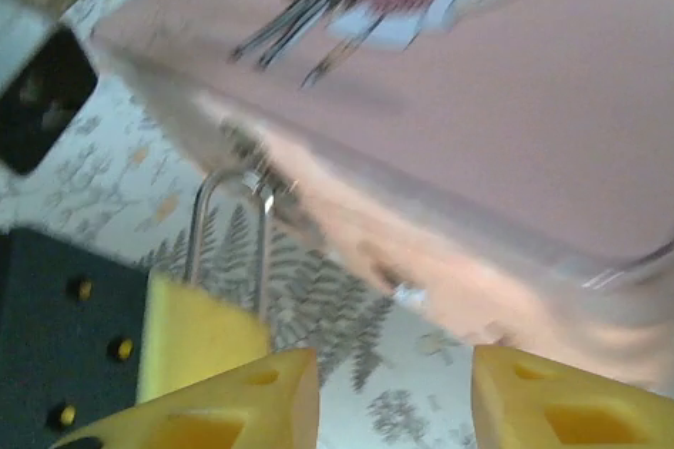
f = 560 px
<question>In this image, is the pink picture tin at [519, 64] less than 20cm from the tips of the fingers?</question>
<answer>yep</answer>
